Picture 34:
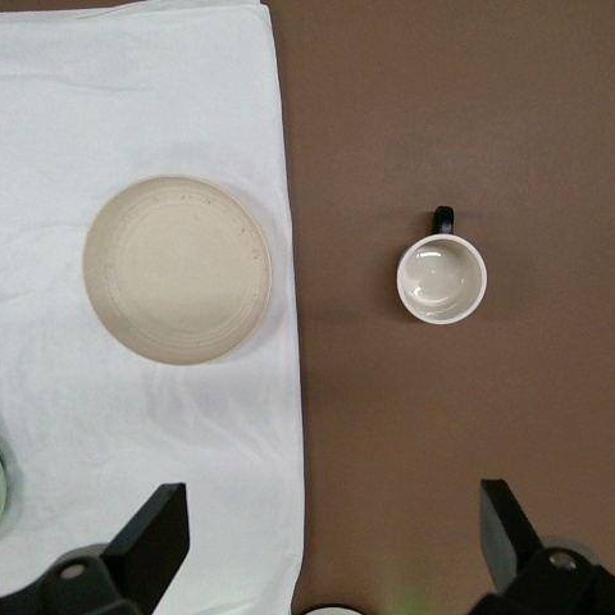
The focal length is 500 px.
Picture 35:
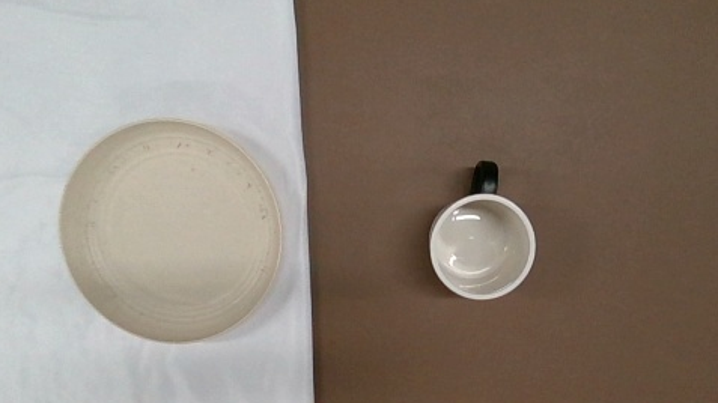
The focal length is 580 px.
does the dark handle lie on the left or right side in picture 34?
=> right
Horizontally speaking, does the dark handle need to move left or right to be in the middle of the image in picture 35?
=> left
